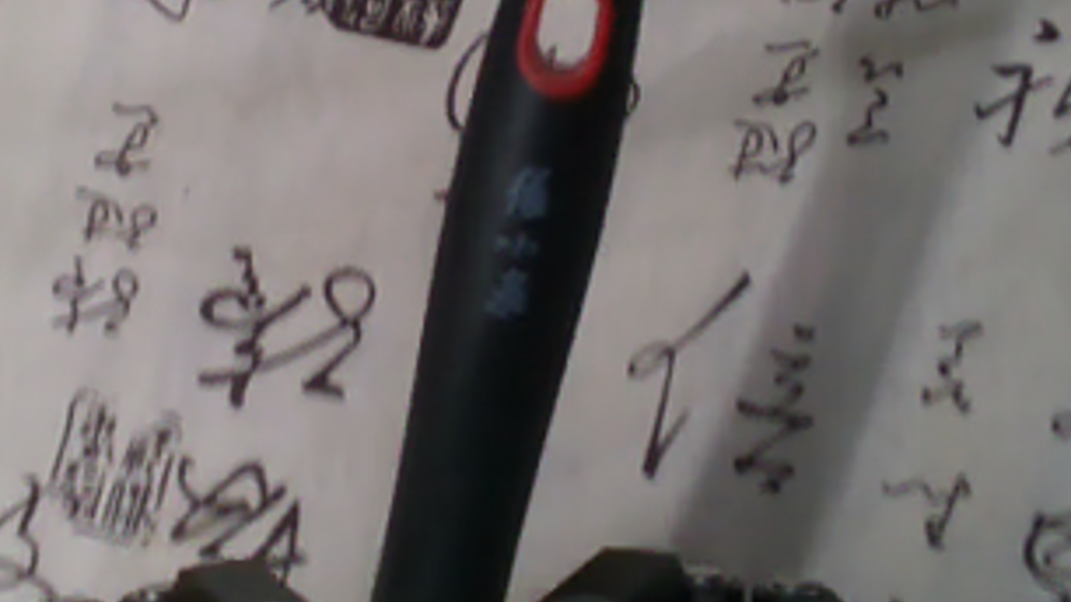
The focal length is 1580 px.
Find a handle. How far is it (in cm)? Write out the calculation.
Pixel: (533, 173)
Edge pixels: (435, 263), (581, 299)
Apparent size = √((581 - 435)² + (299 - 263)²) = 150 px
Actual size ≈ 2.4 cm
Depth = focal length × actual size / apparent size = 1580 × 2.4 / 150 = 25.3 cm
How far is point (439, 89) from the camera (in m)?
0.366
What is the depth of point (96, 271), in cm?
37.3
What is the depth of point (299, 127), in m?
0.369
